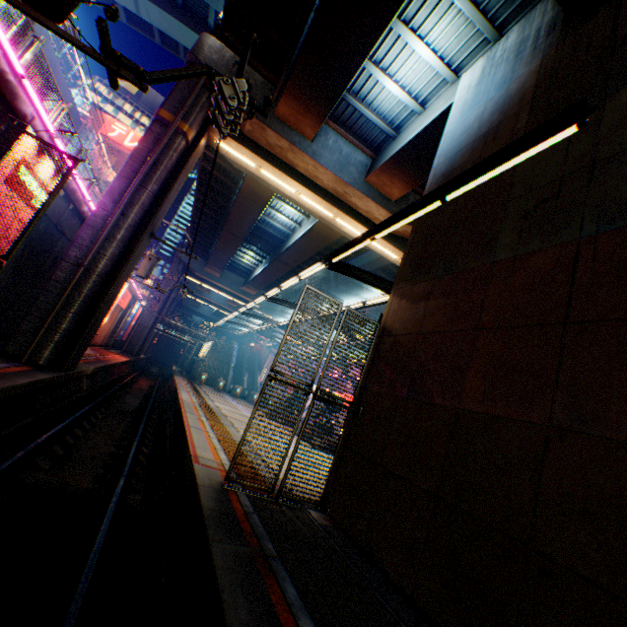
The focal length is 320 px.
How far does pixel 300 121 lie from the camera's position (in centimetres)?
1478

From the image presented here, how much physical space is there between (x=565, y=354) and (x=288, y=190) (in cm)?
1585

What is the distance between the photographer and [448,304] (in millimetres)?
6934

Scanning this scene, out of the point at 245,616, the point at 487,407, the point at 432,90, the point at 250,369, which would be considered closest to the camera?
the point at 245,616

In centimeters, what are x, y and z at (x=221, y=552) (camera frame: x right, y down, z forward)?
(-121, 314, 414)

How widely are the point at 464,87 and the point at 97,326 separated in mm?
16651

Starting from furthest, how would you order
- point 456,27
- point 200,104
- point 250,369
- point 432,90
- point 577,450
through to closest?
point 250,369
point 200,104
point 432,90
point 456,27
point 577,450

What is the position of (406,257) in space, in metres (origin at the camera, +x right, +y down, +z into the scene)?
(2.75, -1.65, 9.32)

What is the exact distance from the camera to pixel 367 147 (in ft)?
54.4

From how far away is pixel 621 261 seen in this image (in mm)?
4342

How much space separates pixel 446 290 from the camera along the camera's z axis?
23.6 feet

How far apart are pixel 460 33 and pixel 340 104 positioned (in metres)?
5.55

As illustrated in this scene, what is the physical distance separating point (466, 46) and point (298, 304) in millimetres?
11399

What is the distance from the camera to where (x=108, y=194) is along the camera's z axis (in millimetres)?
12292

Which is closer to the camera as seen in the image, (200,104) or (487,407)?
(487,407)

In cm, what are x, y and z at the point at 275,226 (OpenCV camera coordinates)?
(-341, -786, 2835)

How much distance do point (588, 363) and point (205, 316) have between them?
8082cm

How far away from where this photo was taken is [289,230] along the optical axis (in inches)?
1091

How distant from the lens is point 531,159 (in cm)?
669

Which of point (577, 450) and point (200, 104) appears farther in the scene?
point (200, 104)

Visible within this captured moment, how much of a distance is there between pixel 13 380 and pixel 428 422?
10259 mm

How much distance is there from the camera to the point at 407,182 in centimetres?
1582

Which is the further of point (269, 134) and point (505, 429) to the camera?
point (269, 134)
